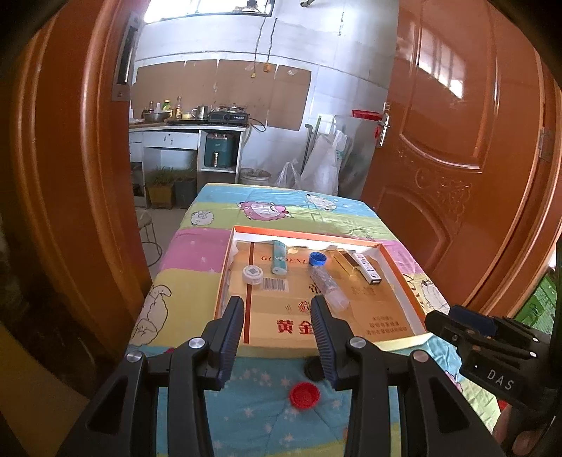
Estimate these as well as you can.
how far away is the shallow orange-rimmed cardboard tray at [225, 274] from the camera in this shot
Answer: about 11 in
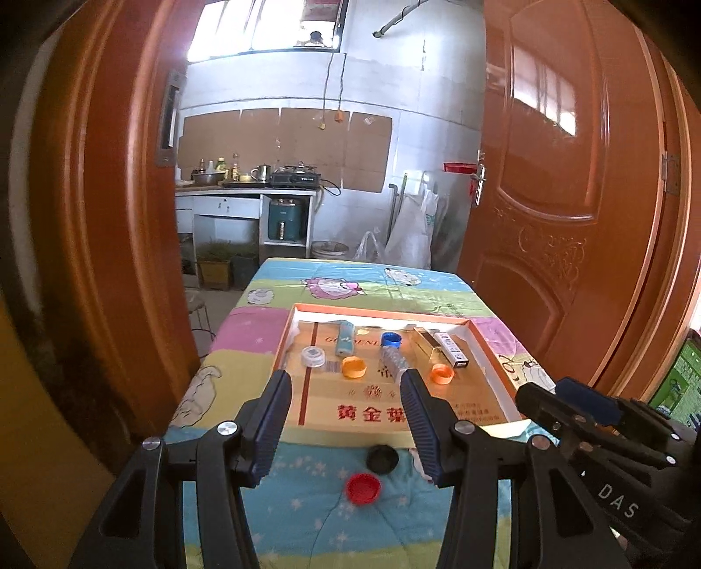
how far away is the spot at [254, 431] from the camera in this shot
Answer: about 3 in
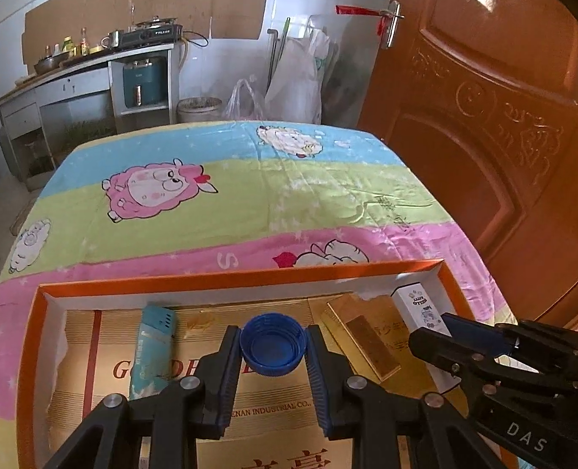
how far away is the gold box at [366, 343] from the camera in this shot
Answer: about 5 in
